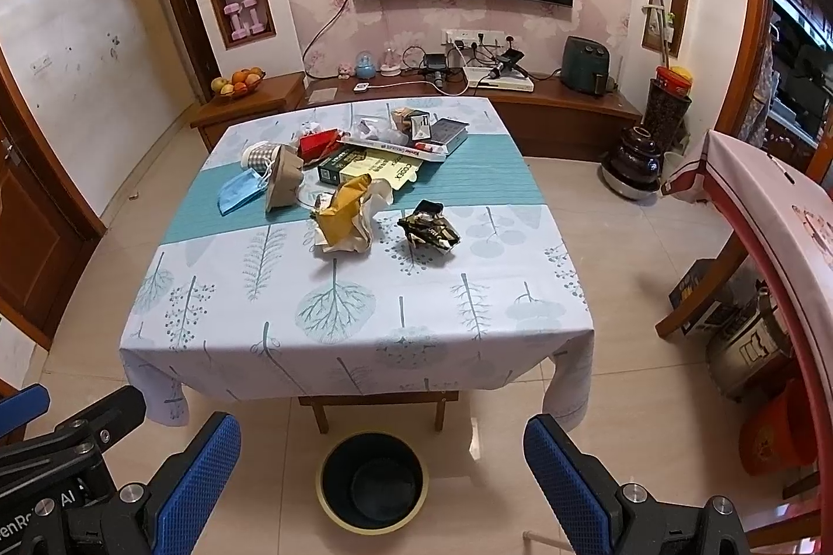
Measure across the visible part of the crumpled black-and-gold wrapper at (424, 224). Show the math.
Physical span ≈ 6.6 cm
Edges: (415, 207), (439, 252)
Span in the image = √((439 - 415)² + (252 - 207)²) = 51 px
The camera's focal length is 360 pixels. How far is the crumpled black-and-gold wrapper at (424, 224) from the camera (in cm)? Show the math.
Depth = focal length × physical span / span in the image = 360 × 6.6 / 51 = 46.6 cm
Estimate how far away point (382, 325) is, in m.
0.423
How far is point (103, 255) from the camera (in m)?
1.671
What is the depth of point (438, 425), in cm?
97.8
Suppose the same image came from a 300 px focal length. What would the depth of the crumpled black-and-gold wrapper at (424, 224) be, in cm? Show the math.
Depth = focal length × physical span / span in the image = 300 × 6.6 / 51 = 38.8 cm
